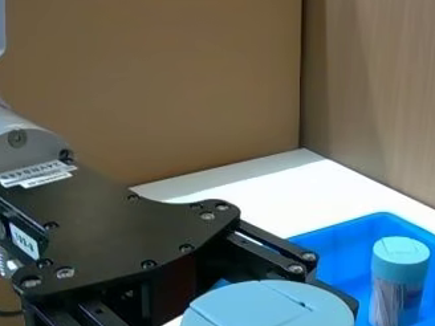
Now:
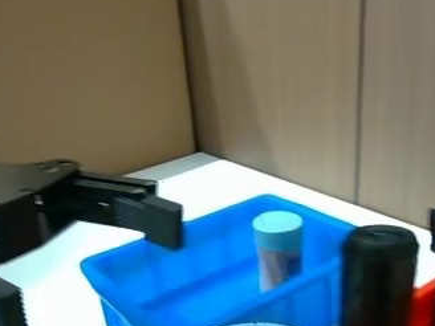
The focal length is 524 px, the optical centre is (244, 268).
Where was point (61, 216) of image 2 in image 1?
[208, 273]
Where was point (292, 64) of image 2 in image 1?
[423, 68]
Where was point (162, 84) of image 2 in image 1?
[275, 75]
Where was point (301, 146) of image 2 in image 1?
[420, 157]
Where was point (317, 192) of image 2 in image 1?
[431, 209]
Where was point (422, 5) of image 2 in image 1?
out of view
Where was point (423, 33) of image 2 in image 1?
out of view
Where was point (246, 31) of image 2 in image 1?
[375, 27]
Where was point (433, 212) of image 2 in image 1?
out of view
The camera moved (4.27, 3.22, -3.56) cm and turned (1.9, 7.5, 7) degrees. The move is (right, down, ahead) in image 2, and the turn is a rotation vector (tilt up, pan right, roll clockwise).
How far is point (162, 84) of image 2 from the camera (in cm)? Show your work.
In image 1: (275, 75)
Lens distortion: small
Without the rotation = (275, 75) rotated by (-1.9, -7.5, -7) degrees = (184, 96)
Disparity in x = 184 - 162 = 22 px
Pixels from centre = 184 - 244 = -60 px
Depth = (focal length · move right - pixels from centre · move ahead) / disparity = (524 · 4.27 - (-60) · (-3.56)) / 22 = (2237.48 - 213.6) / 22 = 2023.88 / 22 = 92.0 cm
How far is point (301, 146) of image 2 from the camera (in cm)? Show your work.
In image 1: (420, 157)
Lens distortion: small
Without the rotation = (420, 157) rotated by (-1.9, -7.5, -7) degrees = (333, 163)
Disparity in x = 333 - 301 = 32 px
Pixels from centre = 333 - 244 = 89 px
Depth = (focal length · move right - pixels from centre · move ahead) / disparity = (524 · 4.27 - 89 · (-3.56)) / 32 = (2237.48 - (-316.84)) / 32 = 2554.32 / 32 = 79.8 cm
